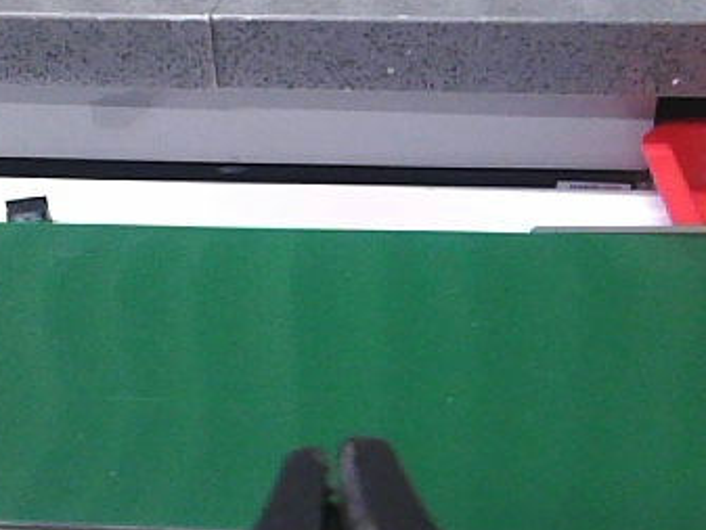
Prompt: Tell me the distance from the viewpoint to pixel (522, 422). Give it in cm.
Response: 28.2

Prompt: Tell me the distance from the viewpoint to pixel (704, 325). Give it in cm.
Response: 31.9

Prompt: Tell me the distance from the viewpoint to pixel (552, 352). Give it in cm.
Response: 30.9

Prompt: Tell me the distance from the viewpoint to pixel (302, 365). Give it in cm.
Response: 30.6

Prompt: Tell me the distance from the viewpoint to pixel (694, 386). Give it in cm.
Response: 29.4

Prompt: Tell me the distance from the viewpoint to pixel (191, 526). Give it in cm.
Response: 25.1

